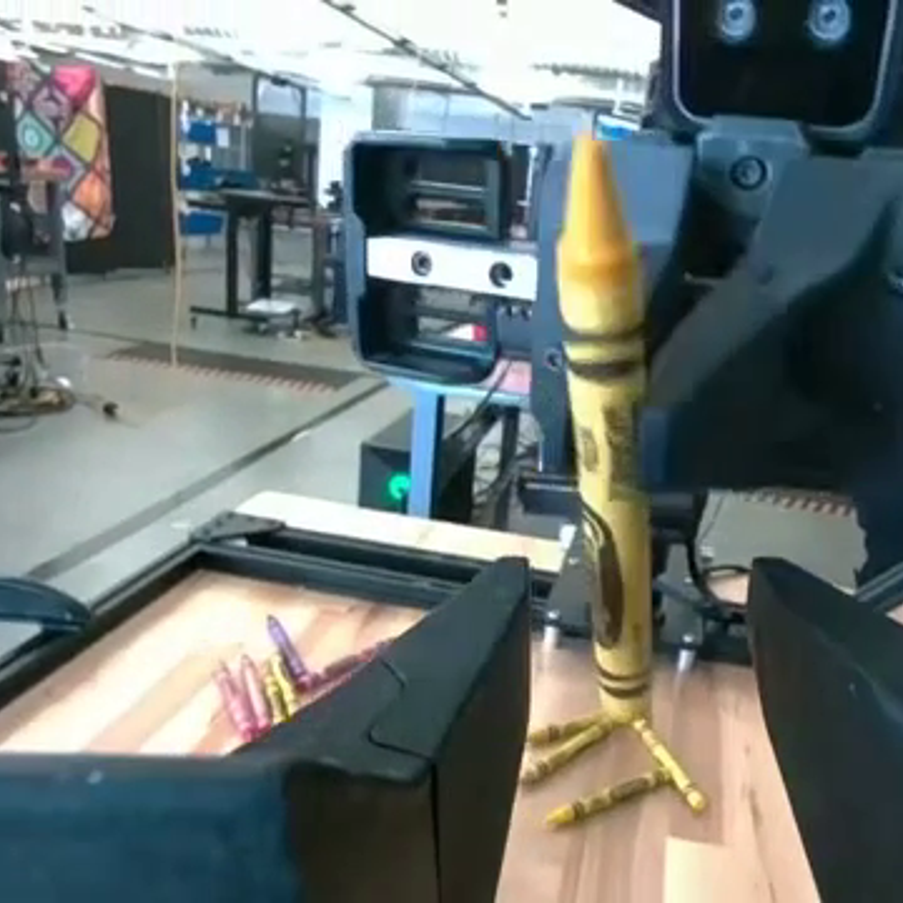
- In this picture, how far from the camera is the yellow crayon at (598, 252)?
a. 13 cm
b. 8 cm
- b.
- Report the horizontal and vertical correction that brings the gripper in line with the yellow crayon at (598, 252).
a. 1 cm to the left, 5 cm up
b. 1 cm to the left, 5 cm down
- a.
